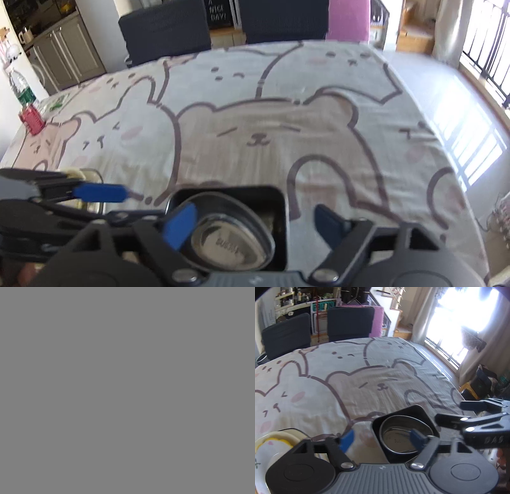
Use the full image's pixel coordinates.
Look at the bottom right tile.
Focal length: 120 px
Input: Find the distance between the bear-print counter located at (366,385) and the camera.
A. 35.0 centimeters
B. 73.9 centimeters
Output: A. 35.0 centimeters
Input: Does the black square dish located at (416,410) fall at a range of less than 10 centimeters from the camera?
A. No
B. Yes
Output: A. No
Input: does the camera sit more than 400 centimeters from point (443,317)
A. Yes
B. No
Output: B. No
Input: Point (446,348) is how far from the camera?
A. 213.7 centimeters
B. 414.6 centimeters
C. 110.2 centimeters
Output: A. 213.7 centimeters
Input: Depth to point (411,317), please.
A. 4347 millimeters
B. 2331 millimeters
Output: B. 2331 millimeters
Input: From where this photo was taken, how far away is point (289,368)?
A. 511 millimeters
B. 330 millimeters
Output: B. 330 millimeters
